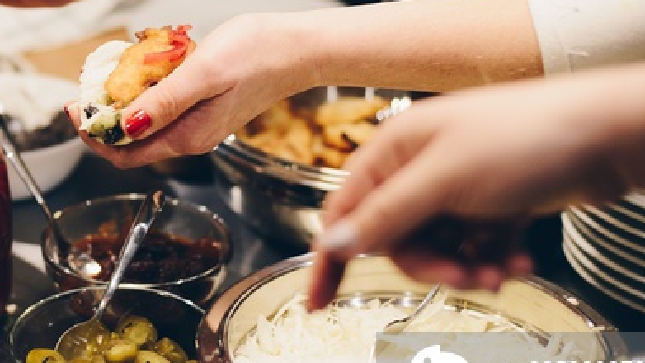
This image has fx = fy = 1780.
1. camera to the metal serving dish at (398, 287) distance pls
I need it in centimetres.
About 110 centimetres
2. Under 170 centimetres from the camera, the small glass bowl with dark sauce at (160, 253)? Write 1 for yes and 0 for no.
1
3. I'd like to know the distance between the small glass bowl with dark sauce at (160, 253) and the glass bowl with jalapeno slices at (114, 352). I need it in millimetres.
About 134 millimetres
